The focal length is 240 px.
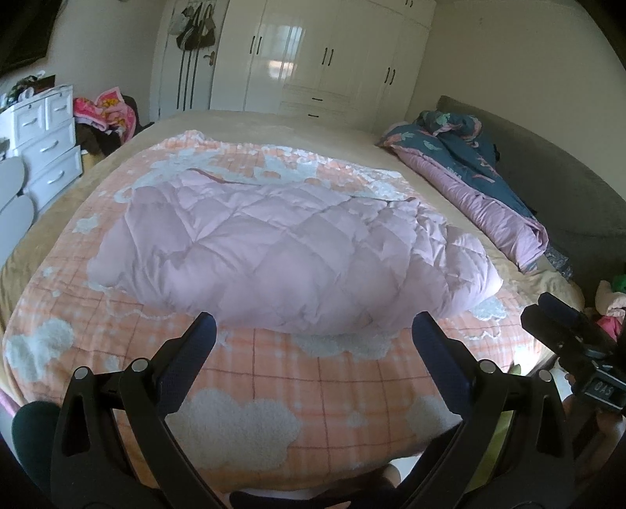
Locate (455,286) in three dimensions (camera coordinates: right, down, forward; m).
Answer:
(0.202, 0.051, 0.297)

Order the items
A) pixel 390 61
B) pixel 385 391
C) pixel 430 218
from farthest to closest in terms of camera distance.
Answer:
pixel 390 61 > pixel 430 218 > pixel 385 391

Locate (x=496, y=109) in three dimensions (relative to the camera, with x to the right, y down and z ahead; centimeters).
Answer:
(159.4, -121.2, 136.1)

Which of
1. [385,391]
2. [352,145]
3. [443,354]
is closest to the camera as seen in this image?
[443,354]

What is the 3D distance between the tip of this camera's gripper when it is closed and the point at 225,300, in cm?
11.1

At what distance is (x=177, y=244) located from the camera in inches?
8.47

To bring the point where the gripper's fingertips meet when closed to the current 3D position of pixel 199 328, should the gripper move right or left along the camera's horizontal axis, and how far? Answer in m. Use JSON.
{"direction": "left", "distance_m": 0.048}

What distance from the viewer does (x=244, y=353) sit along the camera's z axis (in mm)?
247

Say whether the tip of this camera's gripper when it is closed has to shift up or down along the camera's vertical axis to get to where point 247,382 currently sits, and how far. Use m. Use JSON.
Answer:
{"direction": "down", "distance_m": 0.106}

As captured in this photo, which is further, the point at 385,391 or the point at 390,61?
the point at 390,61

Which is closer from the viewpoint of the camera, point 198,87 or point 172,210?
point 172,210

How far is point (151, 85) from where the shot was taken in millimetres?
2095

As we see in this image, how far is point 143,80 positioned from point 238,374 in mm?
3403

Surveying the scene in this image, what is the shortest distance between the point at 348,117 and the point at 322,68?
67.7cm

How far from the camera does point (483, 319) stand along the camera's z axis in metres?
0.357

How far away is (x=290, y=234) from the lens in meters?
0.264

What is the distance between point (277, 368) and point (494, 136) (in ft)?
6.501

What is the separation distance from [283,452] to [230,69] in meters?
2.886

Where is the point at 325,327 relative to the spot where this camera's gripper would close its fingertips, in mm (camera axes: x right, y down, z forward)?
(14, 48, 118)

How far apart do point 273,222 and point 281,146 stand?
2.144ft

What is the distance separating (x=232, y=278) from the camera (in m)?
0.210

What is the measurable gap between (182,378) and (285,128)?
53.60 inches

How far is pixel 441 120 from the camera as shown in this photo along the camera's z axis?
1154mm

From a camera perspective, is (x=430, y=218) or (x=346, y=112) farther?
(x=346, y=112)

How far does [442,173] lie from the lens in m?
0.955

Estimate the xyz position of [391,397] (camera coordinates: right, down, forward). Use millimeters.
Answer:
(95, 179, 240)

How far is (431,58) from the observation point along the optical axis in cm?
195.6
